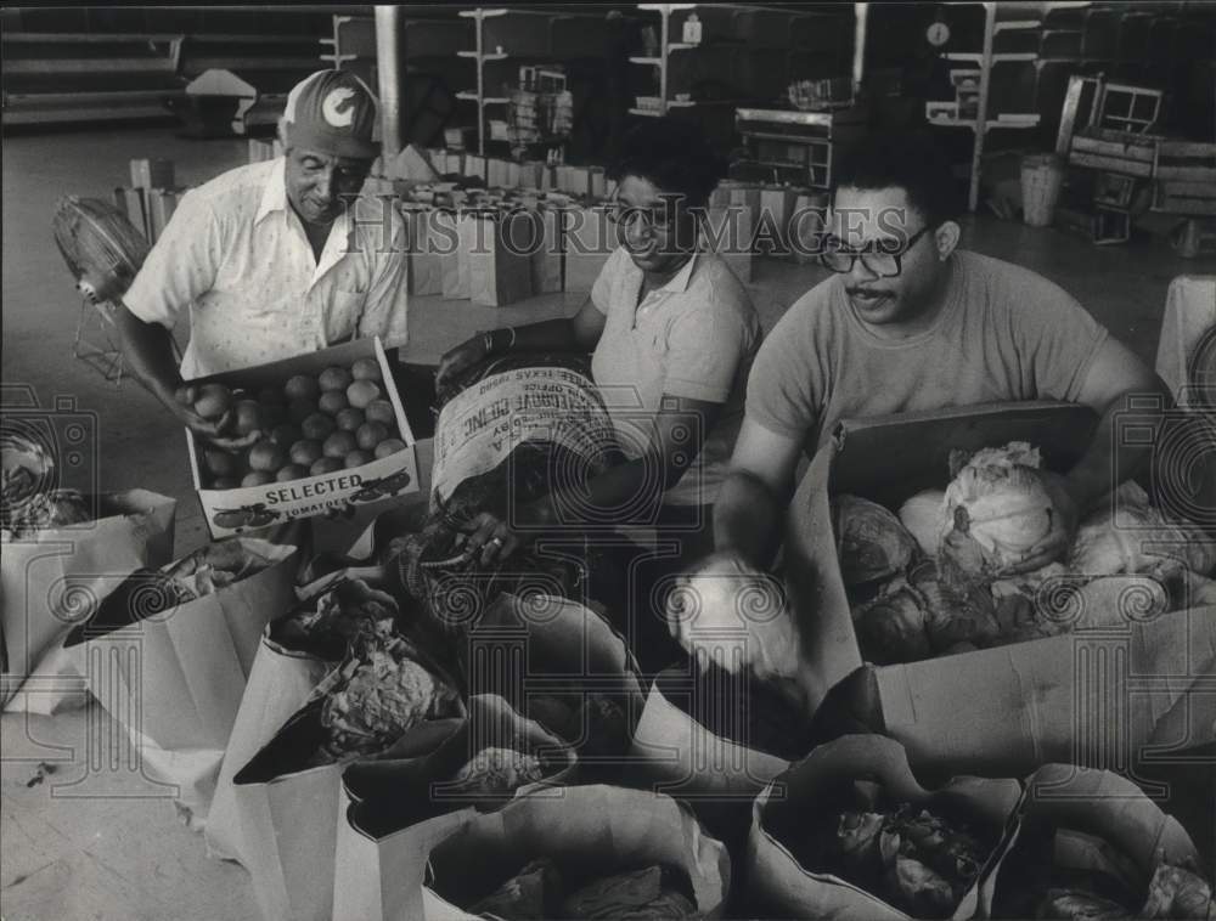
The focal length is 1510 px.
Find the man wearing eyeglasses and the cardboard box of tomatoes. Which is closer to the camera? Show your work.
Man wearing eyeglasses: at (916, 345), depth ≈ 199.1 cm
Cardboard box of tomatoes: at (303, 438), depth ≈ 222.8 cm
Depths: 199.1 < 222.8
Answer: man wearing eyeglasses
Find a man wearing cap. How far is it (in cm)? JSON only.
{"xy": [275, 256], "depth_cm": 235.3}
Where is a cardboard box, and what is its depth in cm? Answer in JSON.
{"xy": [310, 487], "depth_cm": 212.3}
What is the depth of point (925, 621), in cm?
176.6
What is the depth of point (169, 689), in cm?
194.1
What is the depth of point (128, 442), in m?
2.60
